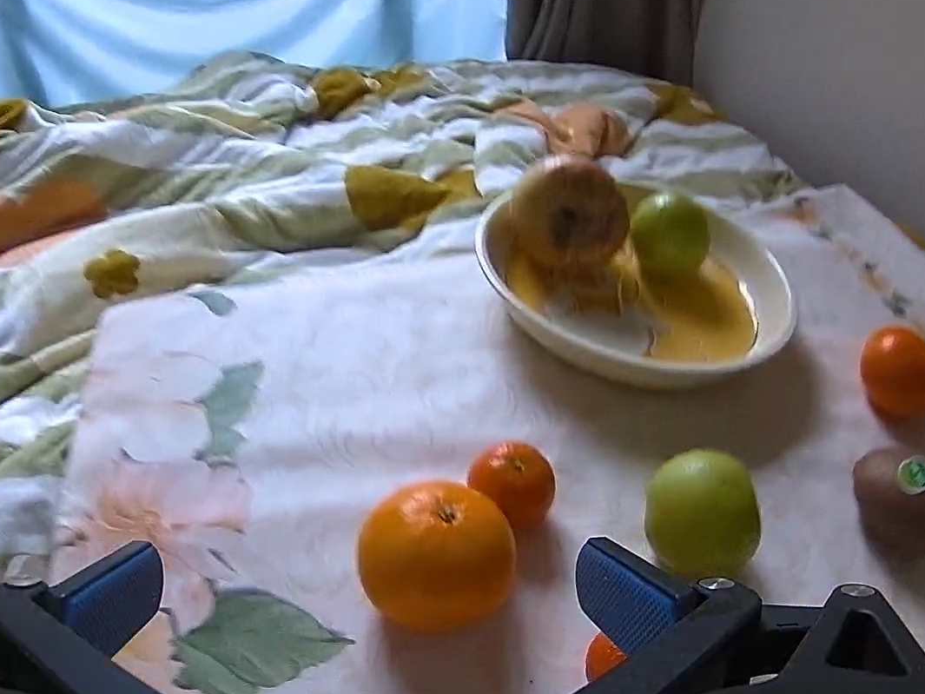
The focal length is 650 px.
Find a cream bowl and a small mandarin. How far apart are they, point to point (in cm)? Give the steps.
Cream bowl: pixel (768, 348), depth ≈ 28.3 cm
Small mandarin: pixel (512, 483), depth ≈ 24.9 cm
Difference across the image ≈ 15.7 cm
Depth difference = 28.3 - 24.9 = 3.4 cm
Straight-line distance = √(difference across the image² + depth difference²) = √(15.7² + 3.4²) = 16.1 cm
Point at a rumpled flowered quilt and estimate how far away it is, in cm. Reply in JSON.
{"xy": [21, 244], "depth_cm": 75.2}
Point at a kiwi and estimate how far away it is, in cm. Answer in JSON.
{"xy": [902, 505], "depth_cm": 21.5}
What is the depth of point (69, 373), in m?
0.62
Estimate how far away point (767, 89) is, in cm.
102.1
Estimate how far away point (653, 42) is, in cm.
127.7
